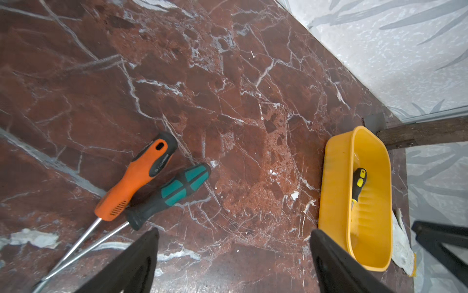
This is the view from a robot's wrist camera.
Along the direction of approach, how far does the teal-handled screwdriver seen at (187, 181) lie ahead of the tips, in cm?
8.8 centimetres
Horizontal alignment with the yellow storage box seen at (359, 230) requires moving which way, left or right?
Right
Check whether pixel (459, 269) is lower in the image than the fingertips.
Yes
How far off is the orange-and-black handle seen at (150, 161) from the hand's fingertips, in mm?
121 millimetres
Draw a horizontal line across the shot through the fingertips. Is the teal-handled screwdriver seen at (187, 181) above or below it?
Above
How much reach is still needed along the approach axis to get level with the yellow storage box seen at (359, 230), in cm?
19.2 centimetres
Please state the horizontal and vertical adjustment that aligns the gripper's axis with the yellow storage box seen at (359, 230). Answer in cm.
Right 29.3 centimetres, down 24.5 centimetres
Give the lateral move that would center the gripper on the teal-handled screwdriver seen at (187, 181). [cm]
Left 5.1 centimetres
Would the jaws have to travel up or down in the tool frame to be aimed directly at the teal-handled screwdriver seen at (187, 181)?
Down
